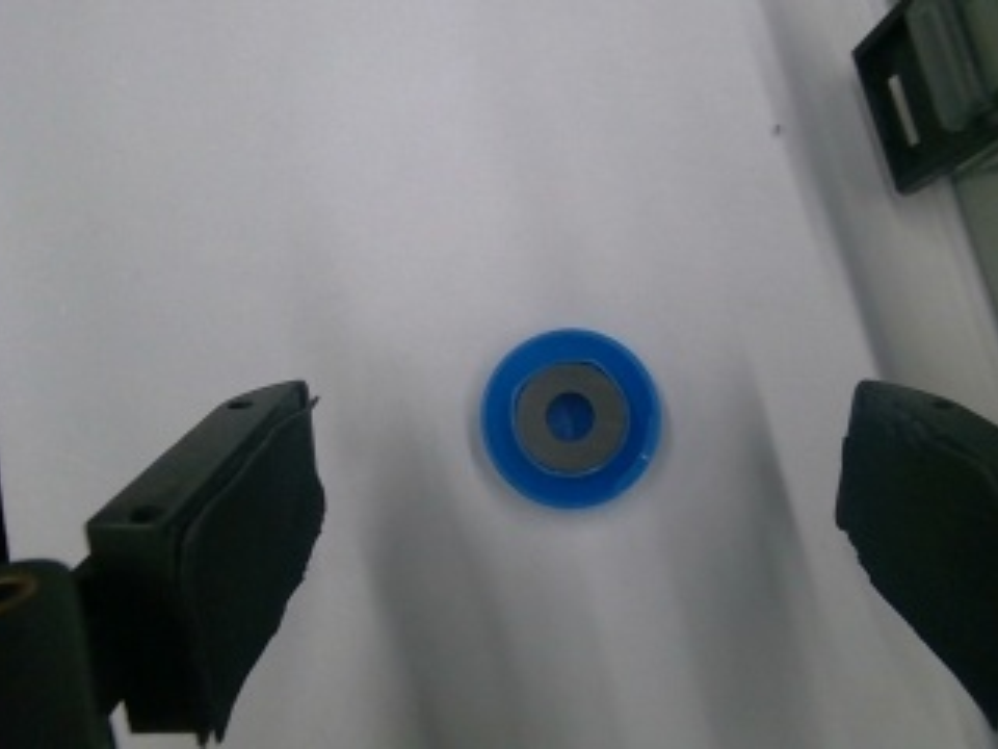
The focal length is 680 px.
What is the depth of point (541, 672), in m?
0.11
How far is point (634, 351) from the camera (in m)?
0.12
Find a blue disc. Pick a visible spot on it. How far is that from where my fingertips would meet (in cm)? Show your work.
Where the fingertips would meet: at (570, 413), depth: about 11.2 cm
Blue disc: at (615, 444), depth: about 10.9 cm
Ahead = object depth - fingertip depth = 10.9 - 11.2 = -0.3 cm
Right of the fingertips: about 0.7 cm
Down from the fingertips: about 0.5 cm
Total distance = sqrt(ahead^2 + right^2 + down^2) = sqrt((-0.3)^2 + 0.7^2 + 0.5^2) = 0.9 cm
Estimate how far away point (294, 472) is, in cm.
8.7
